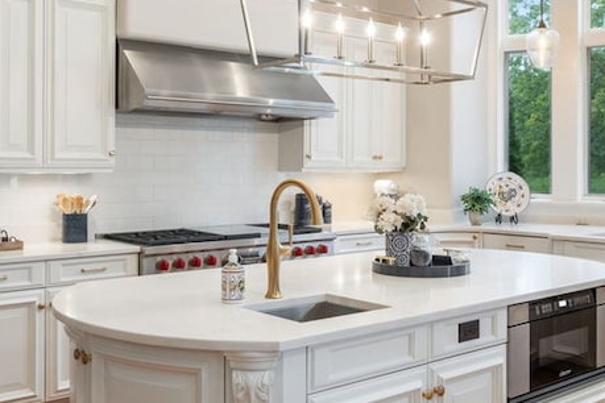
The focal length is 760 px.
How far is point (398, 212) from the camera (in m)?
3.250
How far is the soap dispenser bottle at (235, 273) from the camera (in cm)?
259.6
